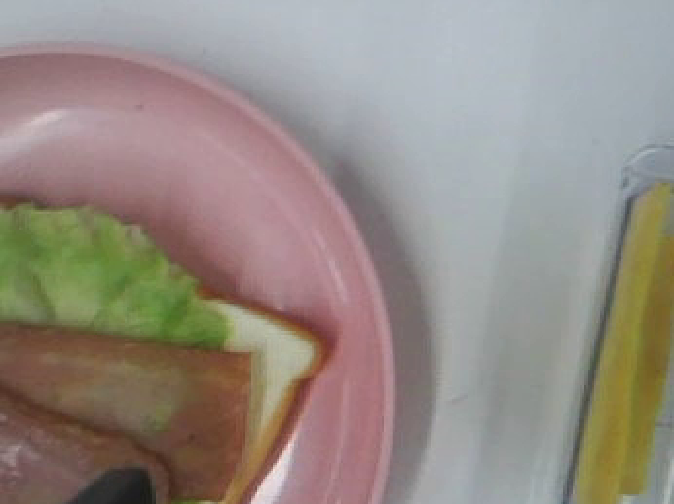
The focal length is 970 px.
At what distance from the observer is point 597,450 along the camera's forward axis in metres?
0.23

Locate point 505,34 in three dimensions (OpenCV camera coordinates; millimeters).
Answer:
(54, -70, 310)

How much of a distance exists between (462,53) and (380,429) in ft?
0.40

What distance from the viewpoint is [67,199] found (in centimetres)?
31.6

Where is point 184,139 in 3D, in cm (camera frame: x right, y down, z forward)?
(-4.7, -3.5, 30.8)

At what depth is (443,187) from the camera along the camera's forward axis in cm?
30.8

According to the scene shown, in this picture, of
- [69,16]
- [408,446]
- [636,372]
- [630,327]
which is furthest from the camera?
[69,16]

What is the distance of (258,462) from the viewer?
11.18 inches

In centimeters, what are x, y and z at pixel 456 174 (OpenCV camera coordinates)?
(3.8, -2.5, 30.8)

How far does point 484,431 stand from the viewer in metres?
0.30

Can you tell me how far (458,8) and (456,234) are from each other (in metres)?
0.07

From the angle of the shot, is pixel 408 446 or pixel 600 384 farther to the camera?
pixel 408 446

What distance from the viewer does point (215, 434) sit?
275mm

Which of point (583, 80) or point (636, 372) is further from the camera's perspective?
point (583, 80)

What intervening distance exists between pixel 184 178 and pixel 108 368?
2.55 inches

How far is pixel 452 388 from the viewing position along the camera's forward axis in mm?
301

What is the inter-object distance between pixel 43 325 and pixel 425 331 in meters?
0.11

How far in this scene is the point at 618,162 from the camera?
302mm

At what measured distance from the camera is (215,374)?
27.7cm

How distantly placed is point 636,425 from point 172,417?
135 mm

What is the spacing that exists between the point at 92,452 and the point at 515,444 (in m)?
0.12

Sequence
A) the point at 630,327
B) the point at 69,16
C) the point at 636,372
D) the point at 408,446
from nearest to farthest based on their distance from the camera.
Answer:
the point at 630,327, the point at 636,372, the point at 408,446, the point at 69,16

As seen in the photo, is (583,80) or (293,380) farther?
(583,80)
